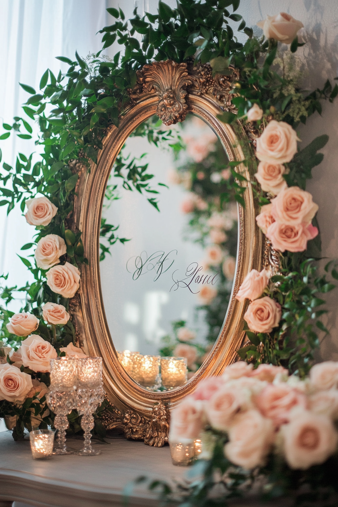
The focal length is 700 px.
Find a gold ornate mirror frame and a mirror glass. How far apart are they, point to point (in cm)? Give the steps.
Gold ornate mirror frame: pixel (88, 303), depth: about 136.8 cm
Mirror glass: pixel (169, 250), depth: about 129.3 cm
Offset in the image plane: about 18.8 cm
Depth offset = 136.8 - 129.3 = 7.5 cm
Straight-line distance = sqrt(offset in the image plane^2 + depth offset^2) = sqrt(18.8^2 + 7.5^2) = 20.2 cm
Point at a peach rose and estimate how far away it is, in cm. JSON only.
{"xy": [249, 439], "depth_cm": 91.4}
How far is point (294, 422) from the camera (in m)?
0.900
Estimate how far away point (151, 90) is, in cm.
131.1
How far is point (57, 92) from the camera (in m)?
1.364
